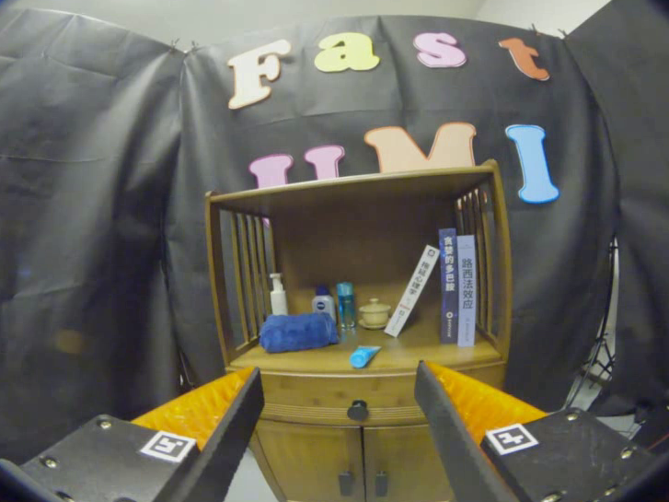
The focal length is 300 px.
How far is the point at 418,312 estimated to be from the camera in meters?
0.812

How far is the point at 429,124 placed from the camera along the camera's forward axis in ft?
2.734

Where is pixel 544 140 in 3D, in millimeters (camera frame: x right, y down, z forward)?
(726, -445, 793)

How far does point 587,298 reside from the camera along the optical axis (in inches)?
31.62

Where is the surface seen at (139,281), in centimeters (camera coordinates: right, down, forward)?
(-60.0, 10.5, 78.4)

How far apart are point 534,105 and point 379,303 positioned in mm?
986

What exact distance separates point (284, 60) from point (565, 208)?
1165 mm

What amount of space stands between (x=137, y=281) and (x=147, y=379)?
1.215 feet

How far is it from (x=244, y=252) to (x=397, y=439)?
0.591 meters

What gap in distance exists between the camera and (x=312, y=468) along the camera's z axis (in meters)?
0.517

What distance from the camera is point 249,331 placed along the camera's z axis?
0.699 metres

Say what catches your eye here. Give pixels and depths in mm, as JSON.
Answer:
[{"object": "small lidded cup", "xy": [375, 312], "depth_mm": 739}, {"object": "tabletop", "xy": [406, 356], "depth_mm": 547}, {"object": "small blue tube", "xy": [364, 356], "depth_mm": 517}, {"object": "folded blue cloth", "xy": [297, 332], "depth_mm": 637}, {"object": "drawer", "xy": [333, 396], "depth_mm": 498}]

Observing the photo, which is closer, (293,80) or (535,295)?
(535,295)

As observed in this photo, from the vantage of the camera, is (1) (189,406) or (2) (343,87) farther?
(2) (343,87)

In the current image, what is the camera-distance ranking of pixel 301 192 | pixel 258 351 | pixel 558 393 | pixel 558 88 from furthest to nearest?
pixel 558 393 > pixel 558 88 > pixel 258 351 > pixel 301 192

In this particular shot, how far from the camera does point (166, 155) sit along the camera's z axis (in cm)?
85.3

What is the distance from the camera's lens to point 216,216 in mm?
583

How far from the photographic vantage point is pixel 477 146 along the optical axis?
822 millimetres
